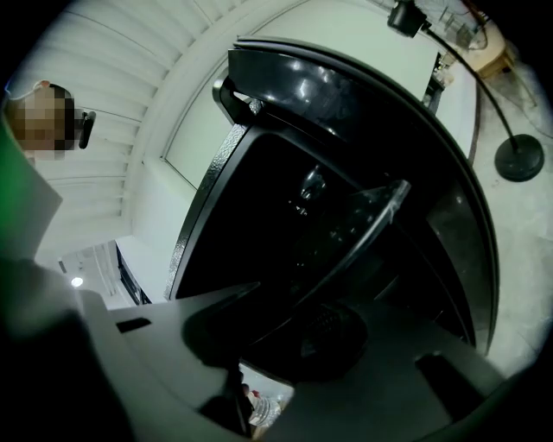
the surface at (233, 157) camera distance = 12 cm.
lens-to-surface at (159, 222) distance = 110 cm.
estimated depth of the surface at (164, 141) = 109 cm.
the surface at (200, 192) to the surface at (257, 113) depth separation = 3 cm.
